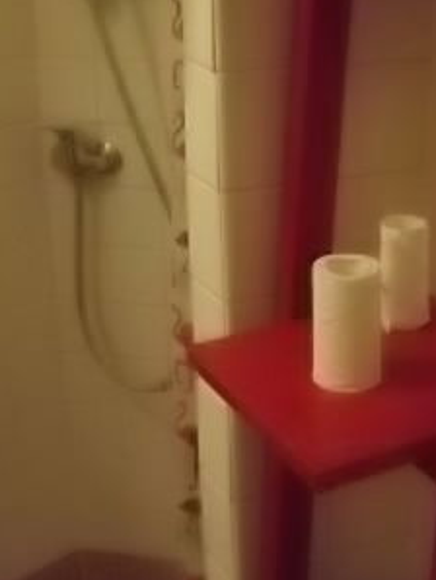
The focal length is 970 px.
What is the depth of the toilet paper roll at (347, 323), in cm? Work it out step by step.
Edge pixels: (347, 253), (347, 394)
Actual span ≈ 11.3 cm
Span in pixels = 394 - 253 = 141 px
Distance = focal length × actual span / span in pixels = 970 × 11.3 / 141 = 77.7 cm
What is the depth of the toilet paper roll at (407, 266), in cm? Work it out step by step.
Edge pixels: (403, 213), (402, 331)
Actual span ≈ 10.9 cm
Span in pixels = √((403 - 402)² + (331 - 213)²) = 118 px
Distance = focal length × actual span / span in pixels = 970 × 10.9 / 118 = 89.6 cm
